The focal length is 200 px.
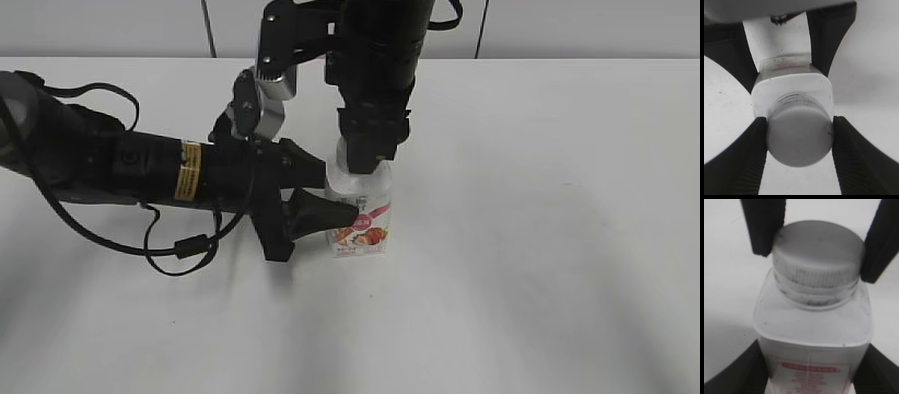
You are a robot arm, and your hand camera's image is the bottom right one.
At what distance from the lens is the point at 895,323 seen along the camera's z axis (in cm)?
18.4

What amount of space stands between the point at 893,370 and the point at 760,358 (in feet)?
0.19

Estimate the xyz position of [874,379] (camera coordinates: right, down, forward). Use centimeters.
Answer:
(2.9, 3.3, 8.1)

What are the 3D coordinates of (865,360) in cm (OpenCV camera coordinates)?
(2.9, 2.9, 9.1)

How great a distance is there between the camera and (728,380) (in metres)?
0.08

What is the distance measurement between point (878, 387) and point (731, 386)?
0.05m

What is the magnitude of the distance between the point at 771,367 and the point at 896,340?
0.399 feet

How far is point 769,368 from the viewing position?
102 millimetres

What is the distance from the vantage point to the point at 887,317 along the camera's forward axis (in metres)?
0.19

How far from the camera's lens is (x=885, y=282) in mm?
219

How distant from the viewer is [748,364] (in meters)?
0.09

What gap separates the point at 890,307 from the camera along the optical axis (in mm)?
195

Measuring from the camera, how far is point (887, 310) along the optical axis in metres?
0.19

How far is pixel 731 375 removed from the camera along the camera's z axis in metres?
0.08

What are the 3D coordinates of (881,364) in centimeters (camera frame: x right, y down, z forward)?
(3.3, 2.8, 8.3)
